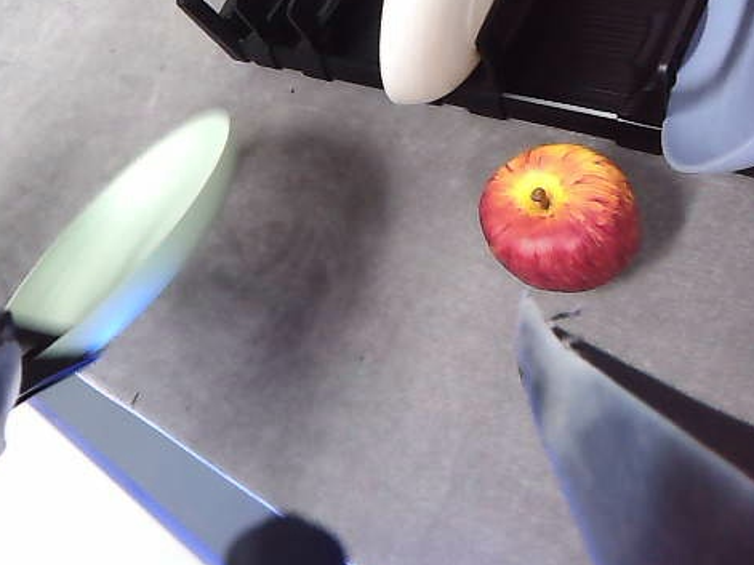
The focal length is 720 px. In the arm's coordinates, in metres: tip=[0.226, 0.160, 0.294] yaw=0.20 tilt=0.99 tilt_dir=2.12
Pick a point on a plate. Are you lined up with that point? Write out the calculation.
Plate: at (127, 232)
Going straight down, the gripper lands at: (547, 513)
Offset right in the picture ≈ -0.213 m
Offset up in the picture ≈ 0.166 m
Picture right, in the arm's axes = (cos(yaw), sin(yaw)) = (cos(0.20), sin(0.20)) = (0.980, 0.199)
Picture up, in the arm's axes = (-sin(yaw), cos(yaw)) = (-0.199, 0.980)
Move = offset right × picture right + offset up × picture up = -0.213 × (0.980, 0.199) + 0.166 × (-0.199, 0.980) = (-0.242, 0.120) m
Target = tip + move = (0.226, 0.160) + (-0.242, 0.120) = (-0.016, 0.280) m
Distance to move = √((-0.242)² + 0.120²) = 0.270 m
Lined up (within 0.02 m)? 0.270 ≥ 0.02, so no
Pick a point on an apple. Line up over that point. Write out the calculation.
Apple: at (559, 215)
Going straight down, the gripper lands at: (547, 513)
Offset right in the picture ≈ 0.039 m
Offset up in the picture ≈ 0.119 m
Picture right, in the arm's axes = (cos(yaw), sin(yaw)) = (cos(0.20), sin(0.20)) = (0.980, 0.199)
Picture up, in the arm's axes = (-sin(yaw), cos(yaw)) = (-0.199, 0.980)
Move = offset right × picture right + offset up × picture up = 0.039 × (0.980, 0.199) + 0.119 × (-0.199, 0.980) = (0.015, 0.124) m
Target = tip + move = (0.226, 0.160) + (0.015, 0.124) = (0.241, 0.284) m
Distance to move = √(0.015² + 0.124²) = 0.125 m
Lined up to begin with (within 0.02 m)? 0.125 ≥ 0.02, so no
